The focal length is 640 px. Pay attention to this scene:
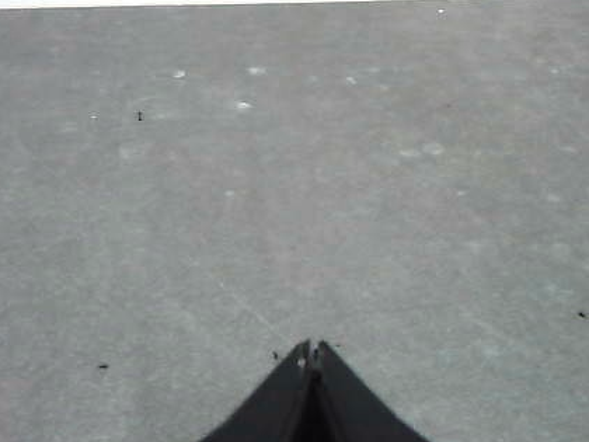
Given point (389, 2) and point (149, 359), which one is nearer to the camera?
point (149, 359)

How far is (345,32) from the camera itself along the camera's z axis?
65.1cm

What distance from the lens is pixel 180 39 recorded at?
2.039ft

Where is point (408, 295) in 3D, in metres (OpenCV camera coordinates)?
(0.057, 0.037, 0.312)

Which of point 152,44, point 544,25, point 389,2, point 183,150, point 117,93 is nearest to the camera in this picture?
point 183,150

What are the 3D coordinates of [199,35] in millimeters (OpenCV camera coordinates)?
(-93, -182, 635)

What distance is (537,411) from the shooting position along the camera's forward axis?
0.832 ft

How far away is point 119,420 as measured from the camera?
24.9 centimetres

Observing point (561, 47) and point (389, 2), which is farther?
point (389, 2)

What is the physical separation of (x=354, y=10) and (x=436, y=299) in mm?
486

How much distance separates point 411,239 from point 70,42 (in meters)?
0.415

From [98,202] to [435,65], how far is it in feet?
1.116

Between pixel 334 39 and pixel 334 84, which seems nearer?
pixel 334 84

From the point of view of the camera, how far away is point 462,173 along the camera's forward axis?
0.415m

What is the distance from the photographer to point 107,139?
1.464ft

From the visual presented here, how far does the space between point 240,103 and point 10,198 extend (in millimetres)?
192

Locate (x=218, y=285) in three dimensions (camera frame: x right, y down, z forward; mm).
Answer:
(-38, 32, 317)

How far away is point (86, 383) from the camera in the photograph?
0.264 metres

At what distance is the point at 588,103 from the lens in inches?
20.18

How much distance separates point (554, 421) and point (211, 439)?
0.203m

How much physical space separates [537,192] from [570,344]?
5.32 inches

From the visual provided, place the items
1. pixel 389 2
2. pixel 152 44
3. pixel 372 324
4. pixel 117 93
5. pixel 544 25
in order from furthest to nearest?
pixel 389 2 > pixel 544 25 > pixel 152 44 > pixel 117 93 > pixel 372 324

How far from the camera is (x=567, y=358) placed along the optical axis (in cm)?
27.9
